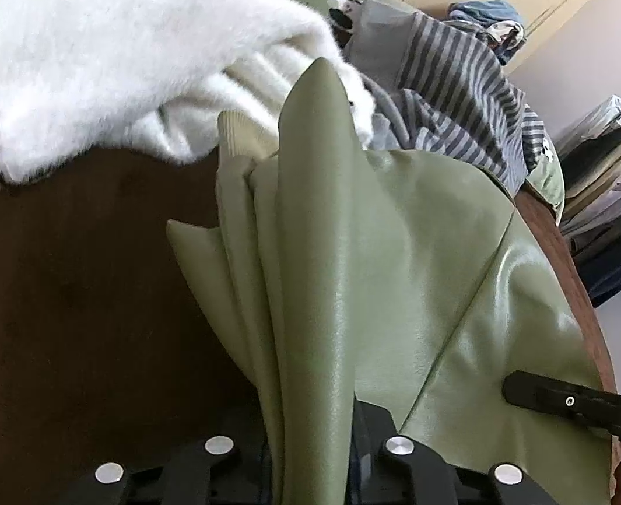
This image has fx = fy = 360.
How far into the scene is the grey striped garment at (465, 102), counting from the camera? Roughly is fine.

44 cm

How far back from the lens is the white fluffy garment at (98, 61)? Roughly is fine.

19 cm

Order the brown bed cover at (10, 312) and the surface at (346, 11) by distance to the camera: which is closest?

The brown bed cover at (10, 312)

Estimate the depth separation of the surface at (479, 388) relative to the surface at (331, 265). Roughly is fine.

8 cm

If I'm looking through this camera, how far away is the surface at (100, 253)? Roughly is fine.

18 cm

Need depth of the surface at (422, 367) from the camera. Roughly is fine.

16 cm

